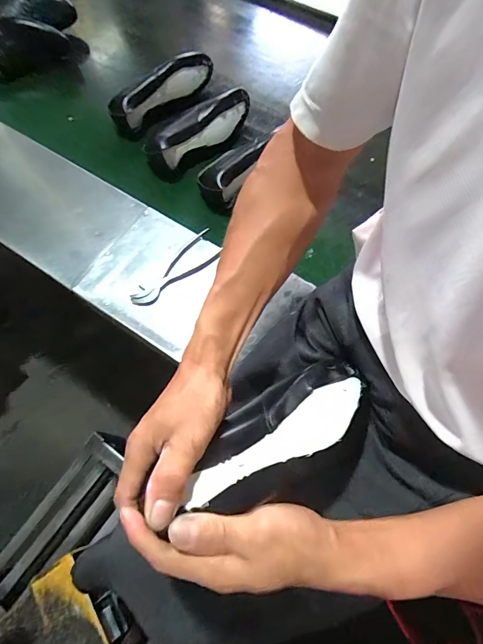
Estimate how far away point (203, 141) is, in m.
0.747
